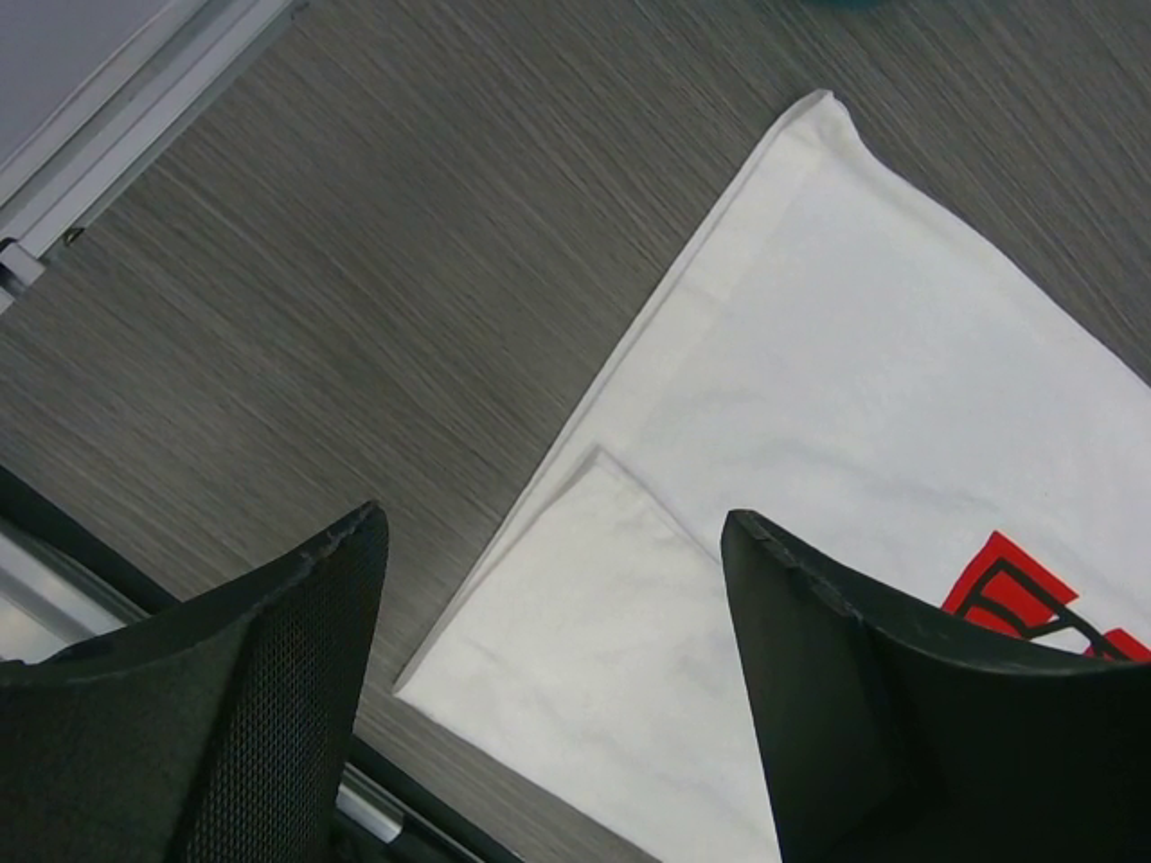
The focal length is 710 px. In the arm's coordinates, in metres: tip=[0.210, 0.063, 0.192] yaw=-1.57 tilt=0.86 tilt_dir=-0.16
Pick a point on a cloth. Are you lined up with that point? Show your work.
Cloth: at (840, 369)
Spot straight below the gripper: (494, 462)
Error right in the picture ≈ 0.173 m
Error up in the picture ≈ 0.044 m
Picture right, in the arm's axes = (cos(yaw), sin(yaw)) = (cos(-1.57), sin(-1.57)) = (0.001, -1.000)
Picture up, in the arm's axes = (-sin(yaw), cos(yaw)) = (1.000, 0.001)
Move = error right × picture right + error up × picture up = 0.173 × (0.001, -1.000) + 0.044 × (1.000, 0.001) = (0.044, -0.173) m
Target = tip + move = (0.210, 0.063) + (0.044, -0.173) = (0.254, -0.110) m
Distance to move = √(0.044² + (-0.173)²) = 0.179 m
Lined up (within 0.02 m)? 0.179 ≥ 0.02, so no
